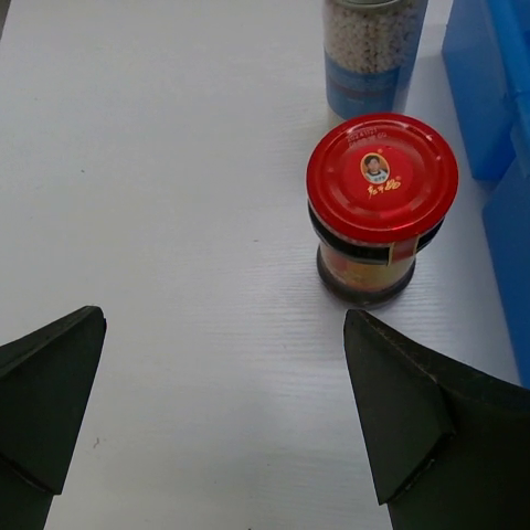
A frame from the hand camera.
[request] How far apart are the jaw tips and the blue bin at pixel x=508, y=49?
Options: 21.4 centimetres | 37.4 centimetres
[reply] 21.4 centimetres
